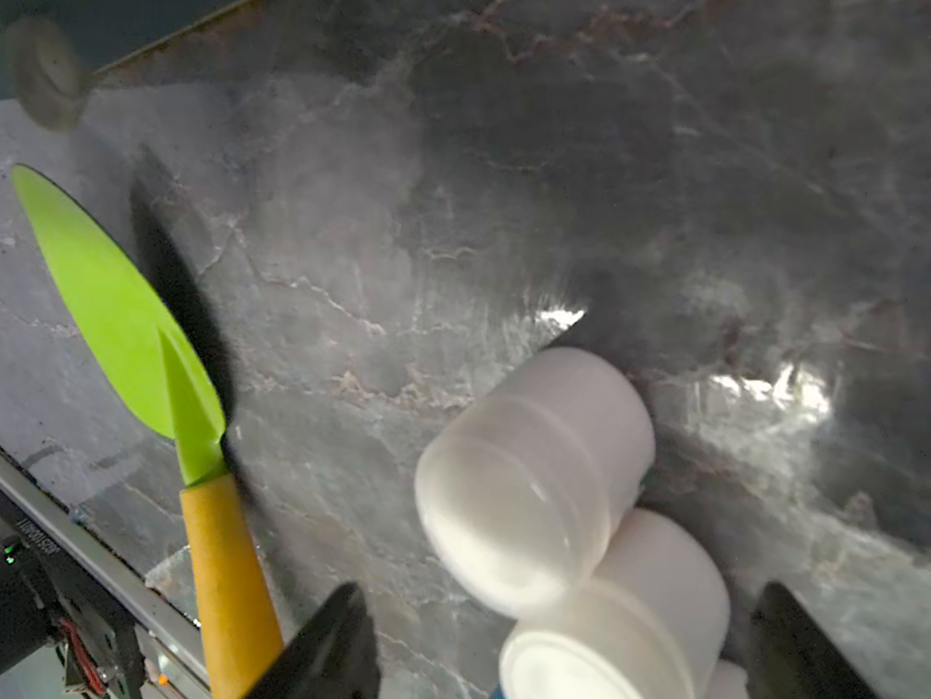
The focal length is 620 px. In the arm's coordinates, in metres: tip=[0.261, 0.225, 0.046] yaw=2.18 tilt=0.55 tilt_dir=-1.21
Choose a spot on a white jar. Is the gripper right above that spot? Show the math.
White jar: at (608, 665)
Going straight down, the gripper lands at: (578, 593)
Offset right in the image: about 0.007 m
Offset up in the image: about -0.009 m
Image right, in the arm's axes = (cos(yaw), sin(yaw)) = (cos(2.18), sin(2.18)) = (-0.572, 0.820)
Image up, in the arm's axes = (-sin(yaw), cos(yaw)) = (-0.820, -0.572)
Move = offset right * image right + offset up * image up = 0.007 * (-0.572, 0.820) + (-0.009) * (-0.820, -0.572) = (0.003, 0.011) m
New position = tip + move = (0.261, 0.225) + (0.003, 0.011) = (0.264, 0.236) m
Distance to move = sqrt(0.003^2 + 0.011^2) = 0.011 m
Lined up (within 0.02 m)? 0.011 < 0.02, so yes
